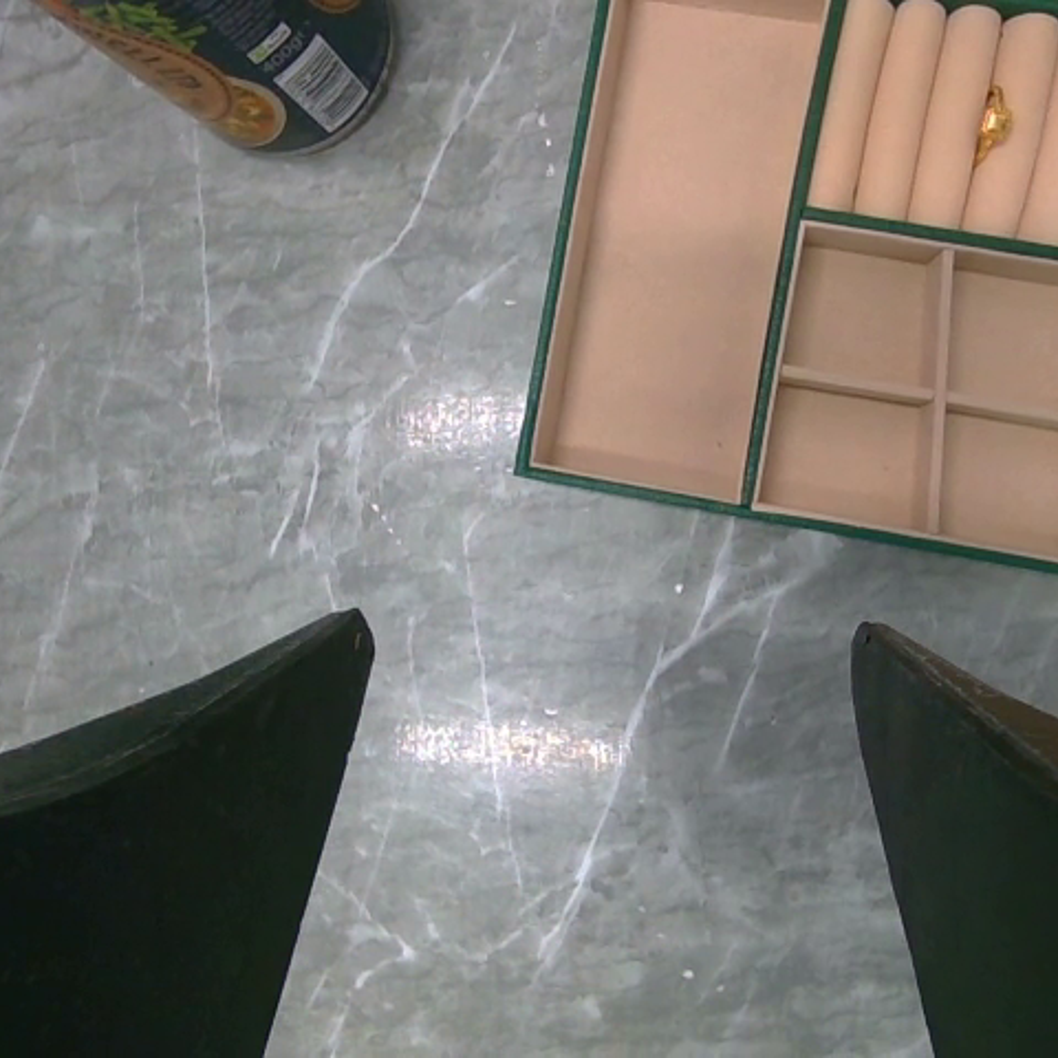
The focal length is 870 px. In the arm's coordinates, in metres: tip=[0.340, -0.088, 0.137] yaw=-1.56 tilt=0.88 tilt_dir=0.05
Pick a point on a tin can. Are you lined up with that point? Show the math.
Tin can: at (278, 76)
Spot straight below the gripper: (647, 589)
Error right in the picture ≈ -0.098 m
Error up in the picture ≈ 0.140 m
Picture right, in the arm's axes = (cos(yaw), sin(yaw)) = (cos(-1.56), sin(-1.56)) = (0.011, -1.000)
Picture up, in the arm's axes = (-sin(yaw), cos(yaw)) = (1.000, 0.011)
Move = error right * picture right + error up * picture up = -0.098 * (0.011, -1.000) + 0.140 * (1.000, 0.011) = (0.139, 0.100) m
Target = tip + move = (0.340, -0.088) + (0.139, 0.100) = (0.479, 0.012) m
Length of the move = sqrt(0.139^2 + 0.100^2) = 0.171 m
Lined up (within 0.02 m)? 0.171 >= 0.02, so no
